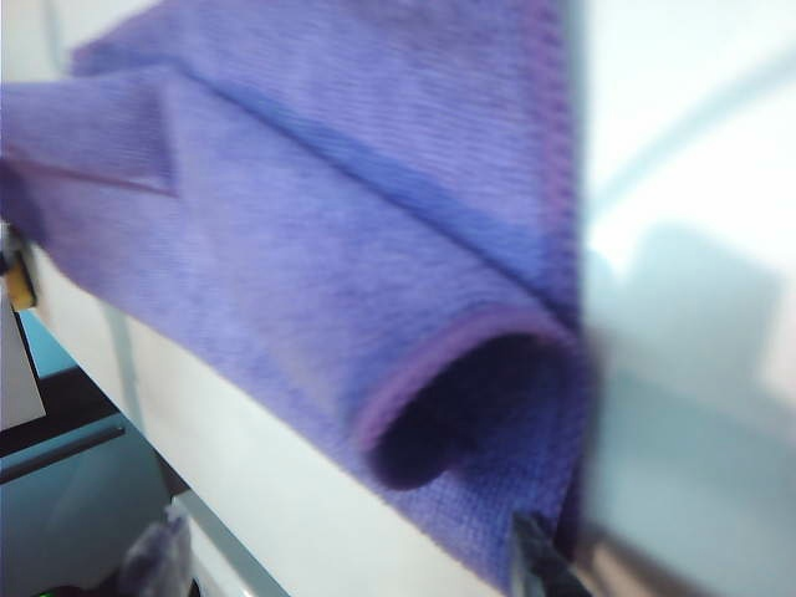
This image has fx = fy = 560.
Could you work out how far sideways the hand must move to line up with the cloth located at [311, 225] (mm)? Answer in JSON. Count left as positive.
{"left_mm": 15}
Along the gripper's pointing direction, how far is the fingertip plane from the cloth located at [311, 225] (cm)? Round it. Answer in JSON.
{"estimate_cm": 6}
